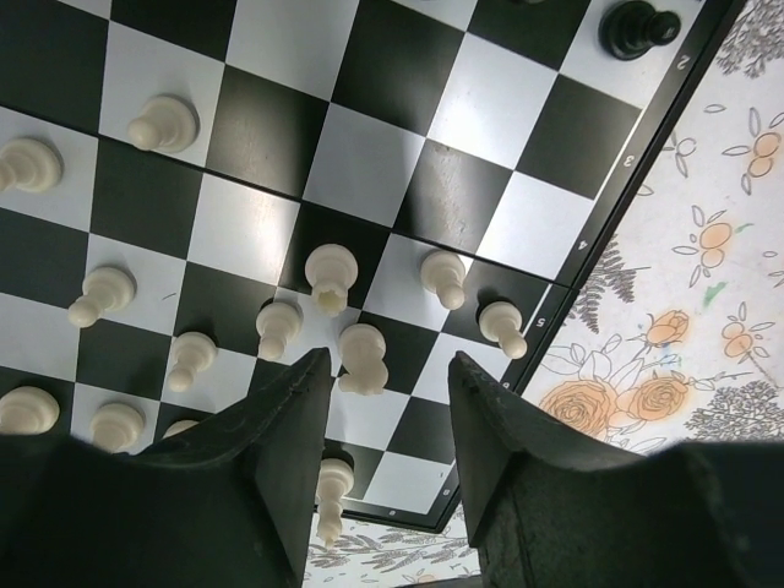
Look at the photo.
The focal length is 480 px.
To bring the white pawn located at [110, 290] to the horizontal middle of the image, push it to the right.
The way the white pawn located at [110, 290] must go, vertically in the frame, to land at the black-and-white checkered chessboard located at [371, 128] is up.
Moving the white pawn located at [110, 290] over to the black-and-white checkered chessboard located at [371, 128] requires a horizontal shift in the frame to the right.
